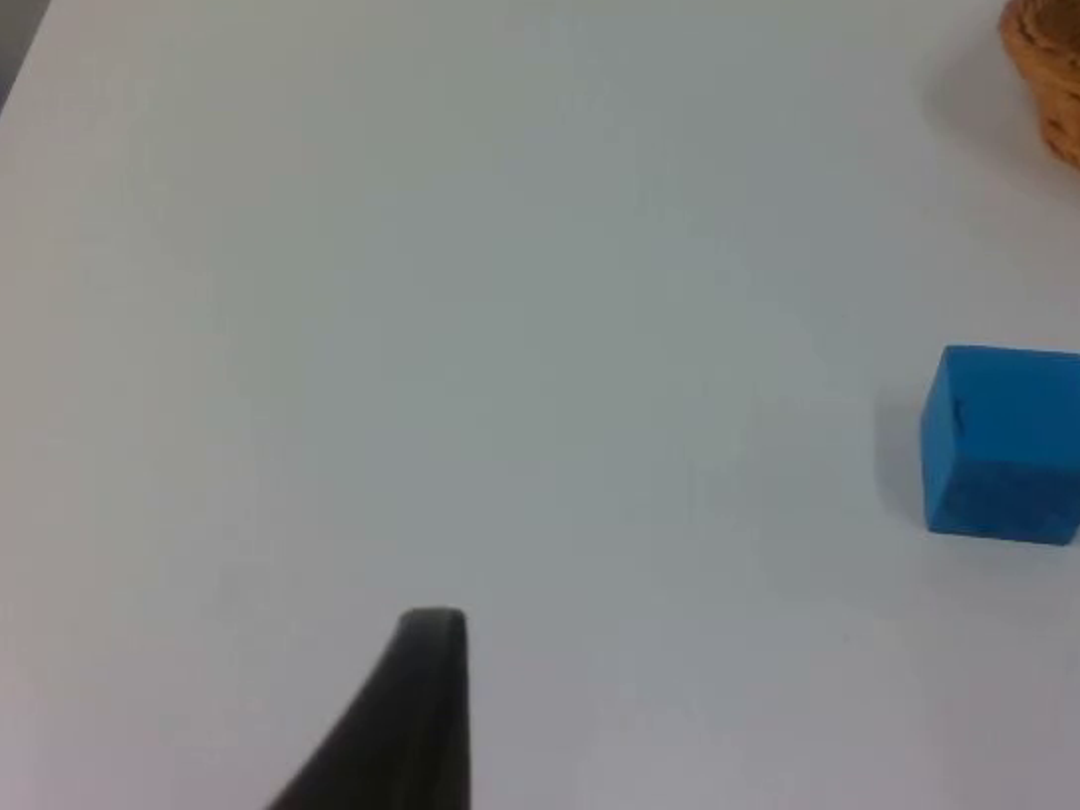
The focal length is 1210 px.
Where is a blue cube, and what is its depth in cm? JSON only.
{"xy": [1015, 467], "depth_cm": 40.5}
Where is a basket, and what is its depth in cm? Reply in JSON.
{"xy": [1063, 26], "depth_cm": 54.8}
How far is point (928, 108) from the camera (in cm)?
58.9
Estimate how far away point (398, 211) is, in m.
0.570
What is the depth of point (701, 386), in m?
0.492
